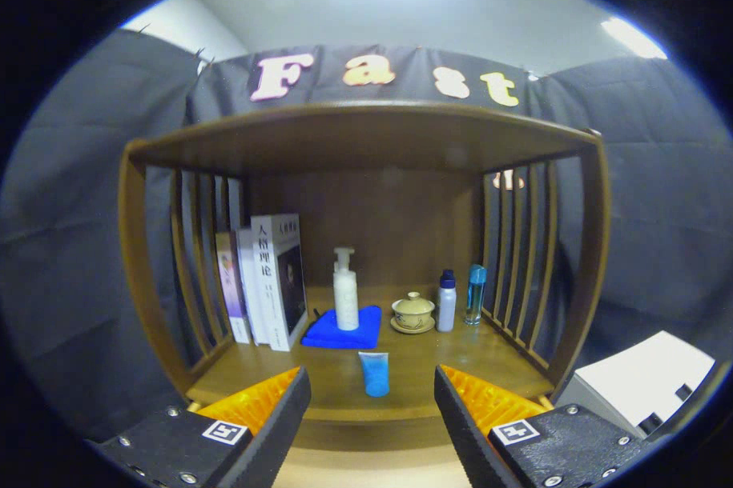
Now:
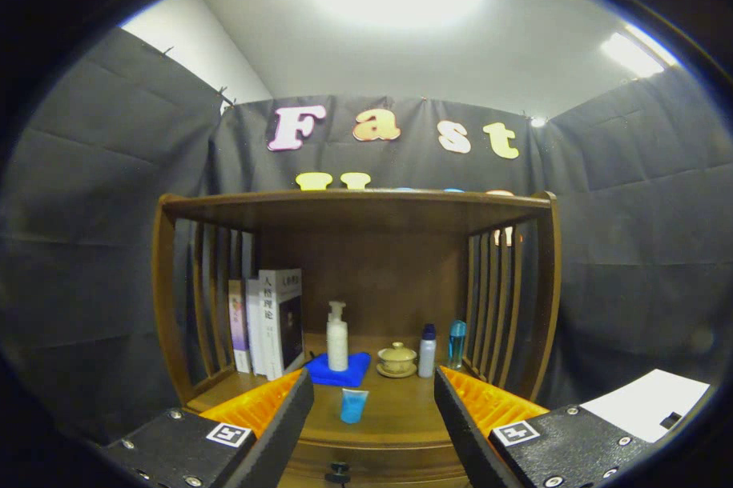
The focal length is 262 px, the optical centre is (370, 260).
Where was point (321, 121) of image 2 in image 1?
[308, 68]
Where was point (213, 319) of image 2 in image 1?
[202, 283]
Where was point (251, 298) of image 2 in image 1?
[244, 252]
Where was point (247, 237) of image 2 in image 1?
[234, 184]
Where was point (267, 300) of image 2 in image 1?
[263, 253]
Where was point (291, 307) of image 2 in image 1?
[291, 259]
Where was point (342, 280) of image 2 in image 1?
[345, 226]
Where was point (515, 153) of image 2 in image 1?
[515, 101]
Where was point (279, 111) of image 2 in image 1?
[262, 63]
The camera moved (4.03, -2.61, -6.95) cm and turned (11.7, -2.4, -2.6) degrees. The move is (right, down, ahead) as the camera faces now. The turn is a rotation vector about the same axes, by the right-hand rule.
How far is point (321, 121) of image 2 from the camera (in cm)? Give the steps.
Same point in image 1: (308, 68)
Lens distortion: too large to triangulate
Depth by eye ≈ 110.6 cm
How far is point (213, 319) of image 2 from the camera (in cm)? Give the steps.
Same point in image 1: (202, 283)
Lens distortion: too large to triangulate
Depth by eye ≈ 42.5 cm
